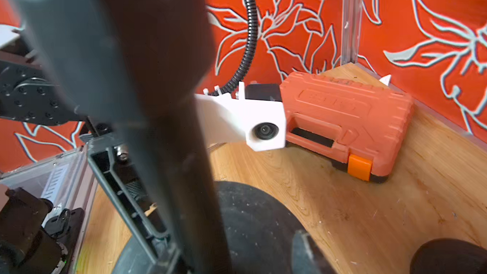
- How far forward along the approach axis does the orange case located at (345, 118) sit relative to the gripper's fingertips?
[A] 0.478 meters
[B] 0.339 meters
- B
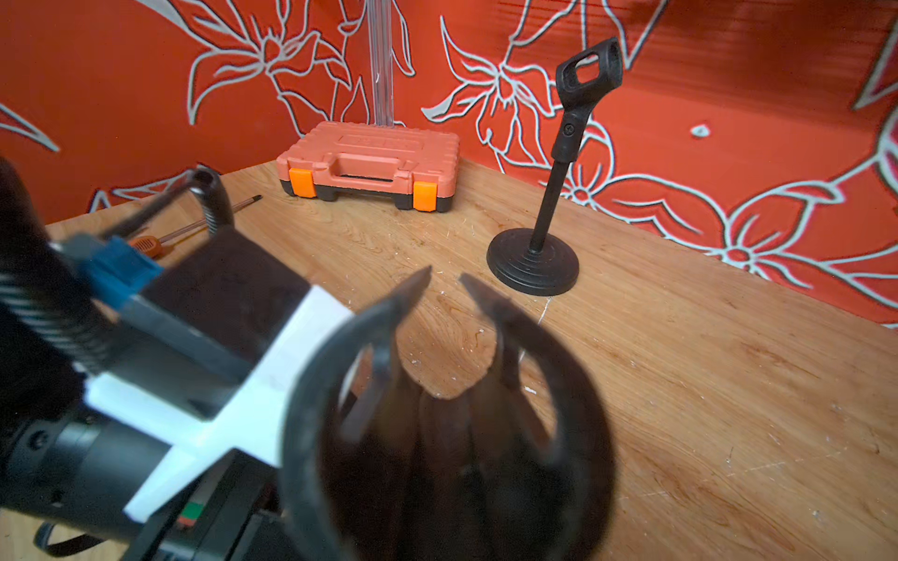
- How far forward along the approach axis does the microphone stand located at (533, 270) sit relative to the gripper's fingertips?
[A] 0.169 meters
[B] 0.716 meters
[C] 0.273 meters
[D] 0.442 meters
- C
